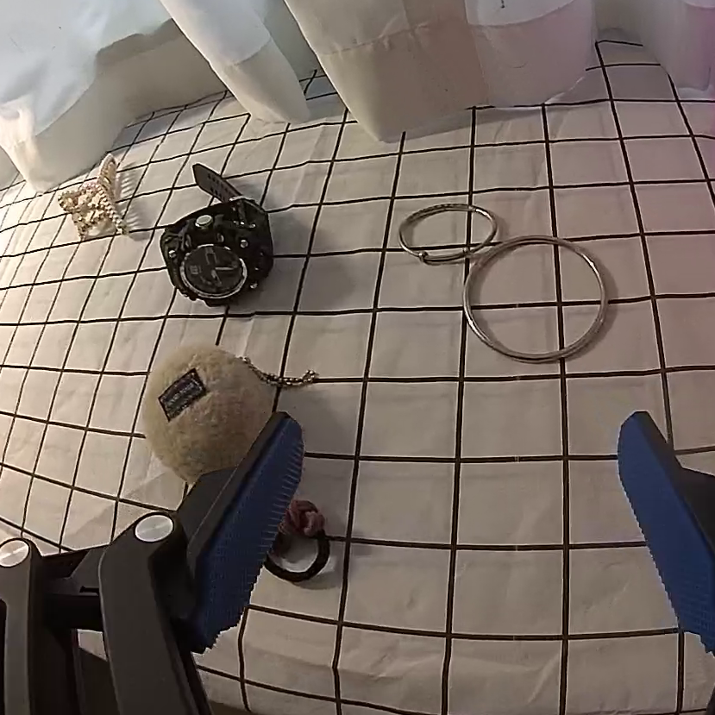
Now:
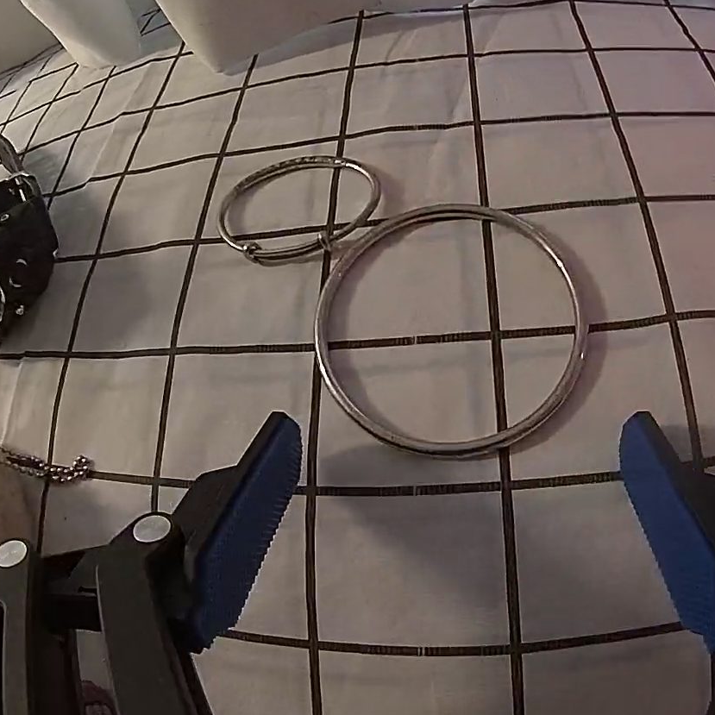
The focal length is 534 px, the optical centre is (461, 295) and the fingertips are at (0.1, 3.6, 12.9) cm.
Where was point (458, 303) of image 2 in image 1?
[540, 287]
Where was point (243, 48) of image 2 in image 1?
[398, 126]
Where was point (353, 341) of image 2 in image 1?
[484, 306]
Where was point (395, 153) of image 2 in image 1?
[503, 204]
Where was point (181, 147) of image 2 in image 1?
[361, 190]
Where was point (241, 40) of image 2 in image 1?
[398, 121]
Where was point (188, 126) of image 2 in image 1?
[363, 176]
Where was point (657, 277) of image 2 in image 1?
[647, 278]
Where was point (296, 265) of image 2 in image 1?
[449, 265]
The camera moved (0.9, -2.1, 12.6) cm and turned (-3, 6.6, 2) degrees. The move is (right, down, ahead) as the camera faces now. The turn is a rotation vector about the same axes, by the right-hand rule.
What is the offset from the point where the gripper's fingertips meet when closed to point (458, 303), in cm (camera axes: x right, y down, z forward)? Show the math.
Match in image 1: (540, 287)
Lens distortion: small
Without the rotation = (540, 287) rotated by (3, -6.6, -2) degrees = (477, 258)
Disparity in y = 258 - 303 = -45 px
Pixels from centre = 258 - 295 = -37 px
Depth = (focal length × move down - pixels from centre × move ahead) / disparity = (534 × (-2.1) - (-37) × 12.6) / (-45) = (-1121.4 - (-466.2)) / (-45) = -655.2 / (-45) = 14.6 cm
Right of the camera = (x - centre x) × depth / focal length = (458 - 461) × 14.6 / 534 = -0.1 cm
Down from the camera = (y - centre y) × depth / focal length = (303 - 295) × 14.6 / 534 = 0.2 cm
Offset = (right, down, depth) - fingertips = (-0.1, 0.2, 14.6) - (0.1, 3.6, 12.9) = (-0.2, -3.4, 1.7) cm
Between the fingers? no
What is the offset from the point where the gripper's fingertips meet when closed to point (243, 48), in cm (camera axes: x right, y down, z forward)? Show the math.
Match in image 1: (398, 126)
Lens distortion: too large to triangulate
Depth ≈ 19.6 cm
Right of the camera ≈ -9.3 cm
Down from the camera ≈ -10.5 cm
Offset = (right, down, depth) - fingertips = (-9.3, -10.5, 19.6) - (0.1, 3.6, 12.9) = (-9.4, -14.1, 6.7) cm
Between the fingers? no
